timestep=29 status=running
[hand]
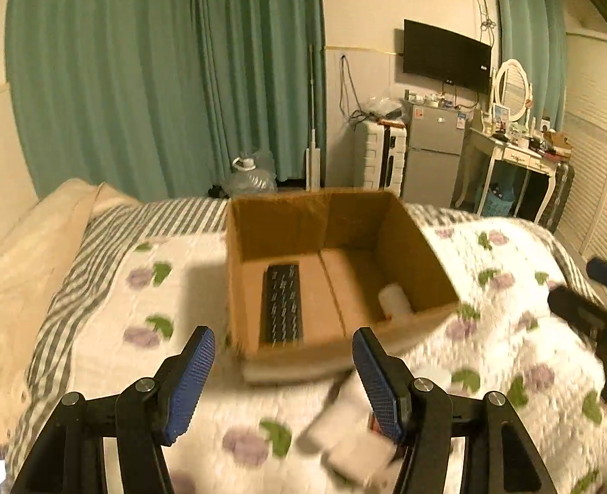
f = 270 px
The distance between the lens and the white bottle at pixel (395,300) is 0.32 m.
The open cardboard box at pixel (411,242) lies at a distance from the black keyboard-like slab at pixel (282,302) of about 0.17 m.
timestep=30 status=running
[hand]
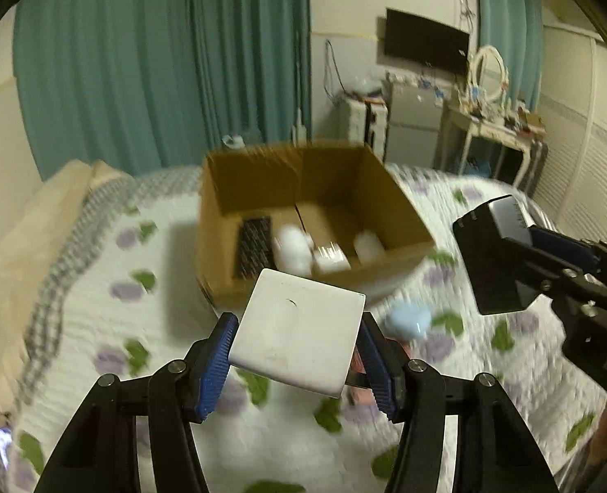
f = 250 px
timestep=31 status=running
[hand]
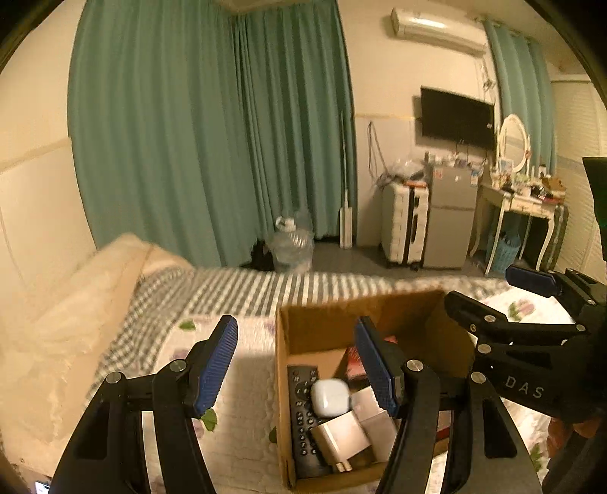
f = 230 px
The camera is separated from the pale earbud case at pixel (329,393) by 0.24 m.
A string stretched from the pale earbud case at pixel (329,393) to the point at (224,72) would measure 2.05 m.
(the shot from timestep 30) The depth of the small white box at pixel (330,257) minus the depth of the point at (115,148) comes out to -0.62 m.
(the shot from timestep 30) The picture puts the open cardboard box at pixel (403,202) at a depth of 0.27 m.
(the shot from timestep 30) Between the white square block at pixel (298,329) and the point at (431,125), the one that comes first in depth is the white square block at pixel (298,329).
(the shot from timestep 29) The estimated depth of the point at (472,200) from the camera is 1.97 m.
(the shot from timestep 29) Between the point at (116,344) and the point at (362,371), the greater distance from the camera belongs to the point at (116,344).
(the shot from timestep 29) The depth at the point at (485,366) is 0.25 m.
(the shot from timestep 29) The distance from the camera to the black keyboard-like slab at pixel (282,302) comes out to 0.32 m.
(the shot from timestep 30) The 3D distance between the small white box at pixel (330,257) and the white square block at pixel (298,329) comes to 0.20 m.
